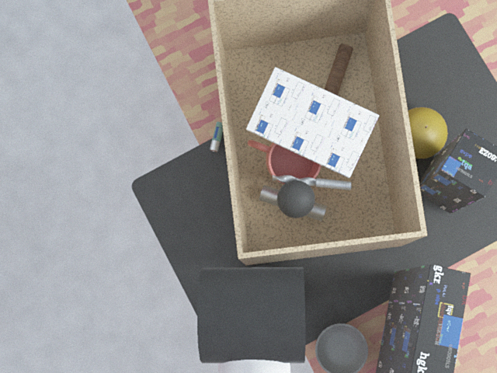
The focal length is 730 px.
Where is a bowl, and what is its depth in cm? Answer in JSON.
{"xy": [341, 349], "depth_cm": 119.6}
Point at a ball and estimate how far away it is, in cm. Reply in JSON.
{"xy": [296, 199], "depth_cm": 106.7}
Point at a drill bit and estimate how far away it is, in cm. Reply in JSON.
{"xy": [317, 182], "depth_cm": 110.3}
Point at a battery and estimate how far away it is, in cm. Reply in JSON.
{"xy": [217, 137], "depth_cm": 124.6}
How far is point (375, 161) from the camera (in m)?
1.240
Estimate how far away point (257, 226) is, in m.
1.232
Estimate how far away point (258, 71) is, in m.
1.271
